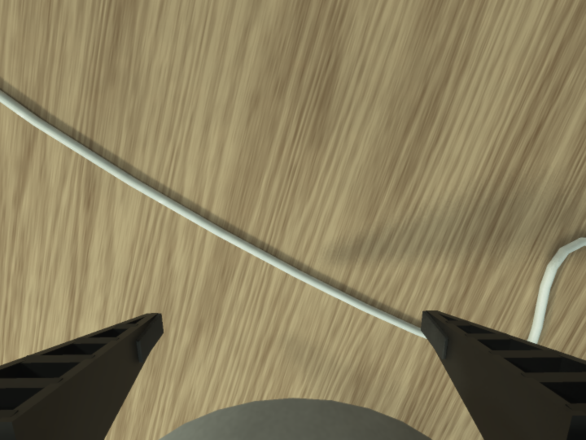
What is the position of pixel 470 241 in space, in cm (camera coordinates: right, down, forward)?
(9.1, 1.1, 15.1)

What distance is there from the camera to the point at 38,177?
14.1 centimetres

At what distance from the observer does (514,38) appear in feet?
0.430

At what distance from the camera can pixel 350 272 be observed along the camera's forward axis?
0.154 metres

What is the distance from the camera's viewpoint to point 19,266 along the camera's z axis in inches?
5.94

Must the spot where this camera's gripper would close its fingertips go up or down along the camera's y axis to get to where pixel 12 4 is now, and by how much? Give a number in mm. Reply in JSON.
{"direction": "up", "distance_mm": 130}

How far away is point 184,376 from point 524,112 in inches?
8.66

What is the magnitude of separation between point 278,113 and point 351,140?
3.6cm

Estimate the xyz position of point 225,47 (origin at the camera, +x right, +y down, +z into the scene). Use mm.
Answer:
(-30, -76, 130)

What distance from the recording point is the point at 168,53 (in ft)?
0.428

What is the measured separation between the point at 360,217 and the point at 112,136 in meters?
0.124

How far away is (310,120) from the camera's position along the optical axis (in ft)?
0.451

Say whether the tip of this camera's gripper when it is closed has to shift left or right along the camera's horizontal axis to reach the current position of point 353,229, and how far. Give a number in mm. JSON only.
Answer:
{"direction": "right", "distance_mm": 31}

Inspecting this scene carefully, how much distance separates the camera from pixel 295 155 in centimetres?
14.1

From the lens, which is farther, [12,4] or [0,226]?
[0,226]

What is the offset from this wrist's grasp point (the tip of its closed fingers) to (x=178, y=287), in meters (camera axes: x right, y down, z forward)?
(-0.060, -0.004, 0.041)

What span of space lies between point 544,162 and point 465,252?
56mm

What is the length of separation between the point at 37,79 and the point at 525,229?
0.796ft

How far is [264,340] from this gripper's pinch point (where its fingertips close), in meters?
0.058

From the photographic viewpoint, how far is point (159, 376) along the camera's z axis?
0.545 ft

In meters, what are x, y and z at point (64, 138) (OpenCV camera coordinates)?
(-0.103, -0.037, 0.134)

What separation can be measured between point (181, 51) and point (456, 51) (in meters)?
0.122

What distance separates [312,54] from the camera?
0.131m
